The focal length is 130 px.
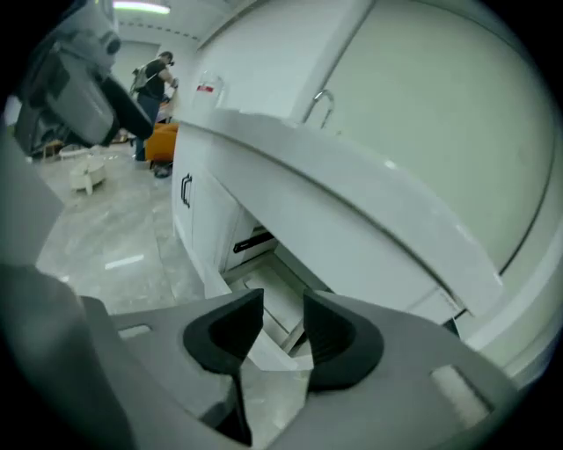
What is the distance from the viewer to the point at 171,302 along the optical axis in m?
0.512

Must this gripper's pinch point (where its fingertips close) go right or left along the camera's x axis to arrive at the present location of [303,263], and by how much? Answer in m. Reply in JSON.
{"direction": "right", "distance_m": 0.037}

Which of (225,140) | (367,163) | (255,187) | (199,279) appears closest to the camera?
(367,163)

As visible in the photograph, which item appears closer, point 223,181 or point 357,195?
point 357,195

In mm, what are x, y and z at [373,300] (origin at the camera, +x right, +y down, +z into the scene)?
(103, 84, 119)

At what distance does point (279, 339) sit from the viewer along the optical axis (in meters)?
0.305

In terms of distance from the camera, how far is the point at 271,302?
38.4 centimetres

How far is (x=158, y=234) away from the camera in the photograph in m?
0.768

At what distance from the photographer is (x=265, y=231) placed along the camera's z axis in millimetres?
371

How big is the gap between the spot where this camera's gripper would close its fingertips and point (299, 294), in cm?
38.2

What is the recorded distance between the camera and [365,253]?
0.118 meters

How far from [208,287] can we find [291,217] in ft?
1.043

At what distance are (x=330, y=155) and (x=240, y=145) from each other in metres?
0.154

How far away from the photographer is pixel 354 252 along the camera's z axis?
12.5 cm

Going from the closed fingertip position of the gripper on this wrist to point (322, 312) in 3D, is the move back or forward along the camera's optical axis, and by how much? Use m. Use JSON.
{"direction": "back", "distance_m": 0.029}

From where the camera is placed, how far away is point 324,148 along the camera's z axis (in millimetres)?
114

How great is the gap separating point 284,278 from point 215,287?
0.257 m

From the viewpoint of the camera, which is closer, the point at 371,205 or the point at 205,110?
the point at 371,205

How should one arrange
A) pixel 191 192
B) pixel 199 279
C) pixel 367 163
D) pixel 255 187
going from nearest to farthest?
1. pixel 367 163
2. pixel 255 187
3. pixel 191 192
4. pixel 199 279

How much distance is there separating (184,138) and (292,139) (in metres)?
0.540

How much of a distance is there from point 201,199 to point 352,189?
380mm

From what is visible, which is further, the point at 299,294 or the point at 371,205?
the point at 299,294

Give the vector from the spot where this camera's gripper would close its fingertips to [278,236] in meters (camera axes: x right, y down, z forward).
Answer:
(0.004, -0.036, 0.078)

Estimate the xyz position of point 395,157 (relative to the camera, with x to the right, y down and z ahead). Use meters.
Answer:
(0.553, -0.323, 0.482)

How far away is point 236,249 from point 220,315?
26.3 cm

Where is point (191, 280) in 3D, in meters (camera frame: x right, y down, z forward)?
(-0.518, 0.327, 0.658)

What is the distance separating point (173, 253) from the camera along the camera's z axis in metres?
0.728
